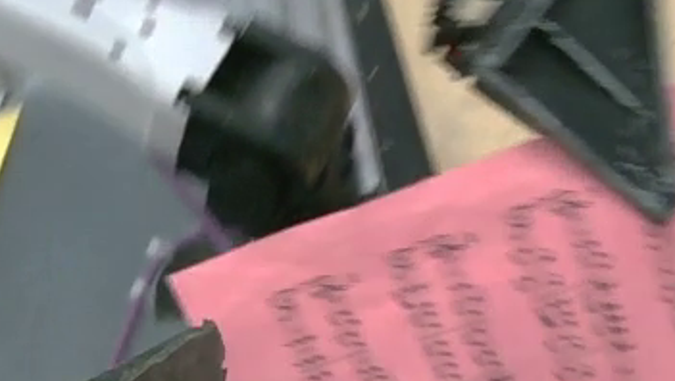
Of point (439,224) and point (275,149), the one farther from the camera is point (275,149).
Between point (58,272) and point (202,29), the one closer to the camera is point (202,29).
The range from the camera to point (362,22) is 26.2 in.
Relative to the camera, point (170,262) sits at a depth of 21.7 in.
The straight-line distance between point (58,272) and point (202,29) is 9.3 in.
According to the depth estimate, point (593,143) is 9.8 in from the camera.
